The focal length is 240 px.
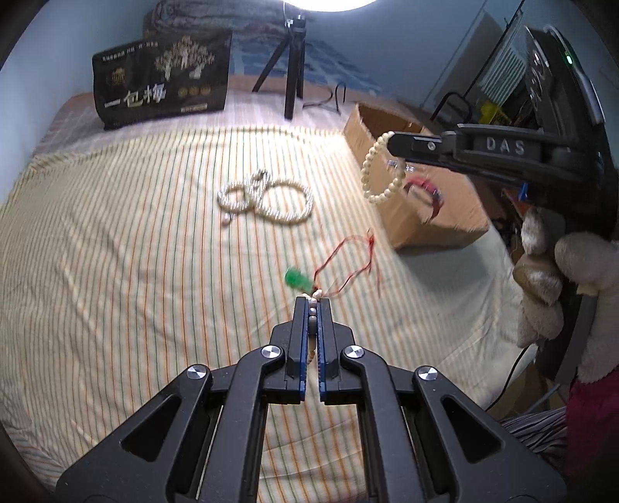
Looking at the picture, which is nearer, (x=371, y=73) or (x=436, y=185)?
(x=436, y=185)

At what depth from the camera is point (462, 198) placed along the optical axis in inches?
13.17

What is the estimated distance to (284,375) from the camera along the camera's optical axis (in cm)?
6.8

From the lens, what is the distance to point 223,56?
0.27m

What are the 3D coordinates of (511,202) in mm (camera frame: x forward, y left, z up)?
(1219, -1419, 293)

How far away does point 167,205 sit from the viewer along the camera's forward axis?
8.99 inches

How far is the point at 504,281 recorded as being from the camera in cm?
33.0

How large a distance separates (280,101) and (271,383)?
0.49 m

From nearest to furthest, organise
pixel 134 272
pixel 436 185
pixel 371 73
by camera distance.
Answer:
pixel 134 272 → pixel 436 185 → pixel 371 73

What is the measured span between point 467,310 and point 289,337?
29.3cm

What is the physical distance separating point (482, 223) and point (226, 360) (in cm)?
37.5

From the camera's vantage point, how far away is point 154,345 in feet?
0.52

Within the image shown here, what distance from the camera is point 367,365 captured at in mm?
67

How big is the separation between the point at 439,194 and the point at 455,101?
2.14 meters

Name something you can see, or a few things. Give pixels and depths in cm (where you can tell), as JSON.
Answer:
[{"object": "cardboard box", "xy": [410, 217], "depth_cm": 24.2}, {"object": "thick pearl necklace", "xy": [267, 195]}, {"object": "green pendant", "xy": [296, 279], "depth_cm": 22.7}, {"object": "red cord", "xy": [348, 263]}]

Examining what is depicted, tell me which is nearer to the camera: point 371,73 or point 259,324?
point 259,324

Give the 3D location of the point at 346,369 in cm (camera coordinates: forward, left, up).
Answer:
(7.1, -1.2, -4.1)

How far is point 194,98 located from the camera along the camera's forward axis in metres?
0.30
